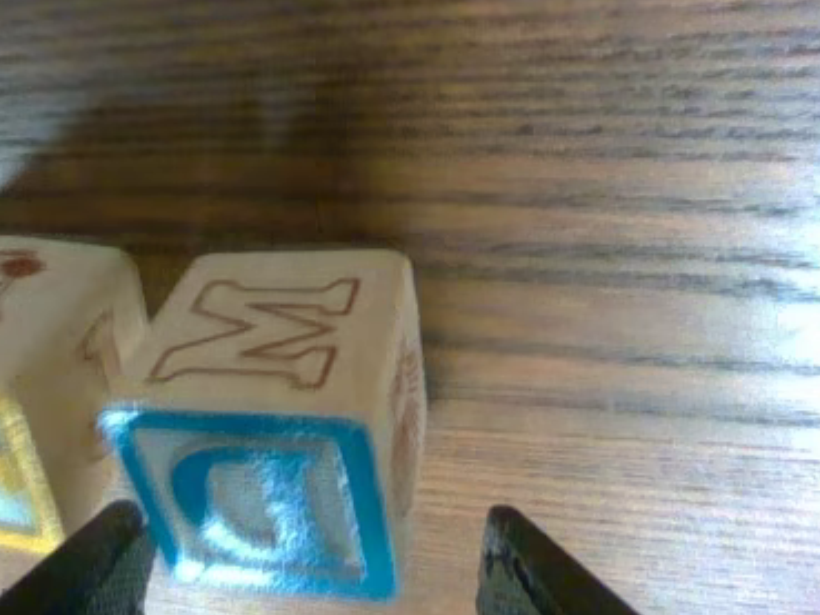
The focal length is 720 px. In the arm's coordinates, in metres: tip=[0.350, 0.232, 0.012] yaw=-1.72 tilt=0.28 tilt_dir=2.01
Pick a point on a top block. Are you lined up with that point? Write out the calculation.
Top block: at (263, 418)
Where the gripper would land: (307, 539)
Offset right in the picture ~ -0.003 m
Offset up in the picture ~ 0.029 m
Picture right, in the arm's axes = (cos(yaw), sin(yaw)) = (cos(-1.72), sin(-1.72)) = (-0.149, -0.989)
Picture up, in the arm's axes = (-sin(yaw), cos(yaw)) = (0.989, -0.149)
Move = offset right * picture right + offset up * picture up = -0.003 * (-0.149, -0.989) + 0.029 * (0.989, -0.149) = (0.029, -0.001) m
New position = tip + move = (0.350, 0.232) + (0.029, -0.001) = (0.379, 0.231) m
Distance to move = sqrt(0.029**2 + (-0.001)**2) = 0.029 m
Lined up (within 0.02 m)? 0.029 >= 0.02, so no
